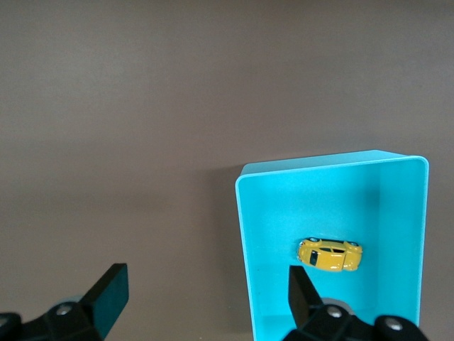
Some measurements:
the yellow beetle car size along longest axis ... 10 cm
the yellow beetle car width across ... 5 cm
